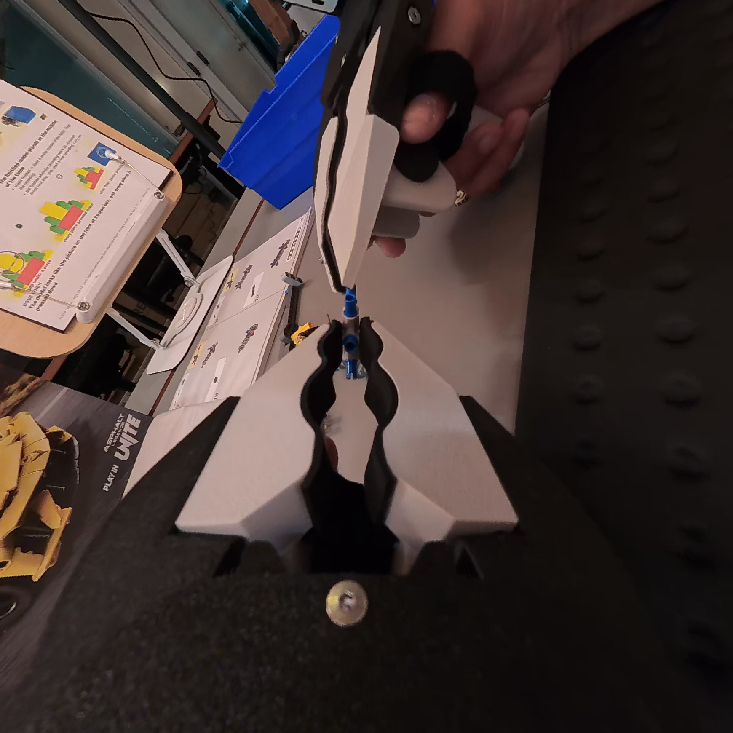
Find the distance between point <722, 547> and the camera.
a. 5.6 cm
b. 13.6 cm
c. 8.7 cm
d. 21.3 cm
c. 8.7 cm
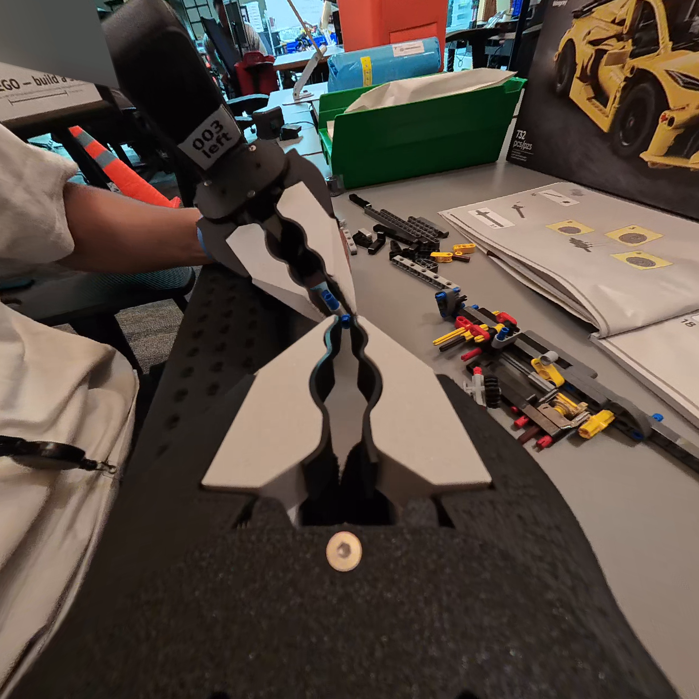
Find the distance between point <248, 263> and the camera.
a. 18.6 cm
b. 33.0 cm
a. 18.6 cm
